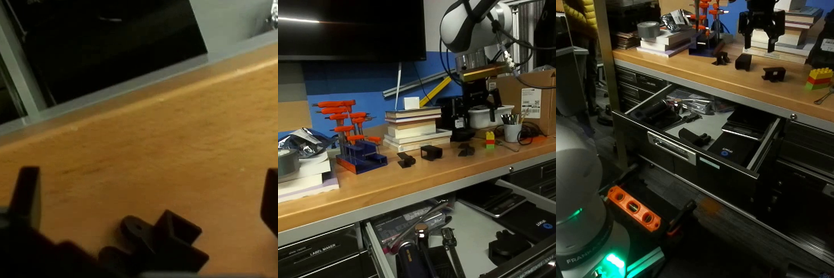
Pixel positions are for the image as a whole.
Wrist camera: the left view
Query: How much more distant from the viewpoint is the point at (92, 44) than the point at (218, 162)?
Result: 0.079 meters
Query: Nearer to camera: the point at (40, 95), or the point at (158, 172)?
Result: The point at (158, 172)
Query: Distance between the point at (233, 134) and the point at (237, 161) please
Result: 0.021 meters
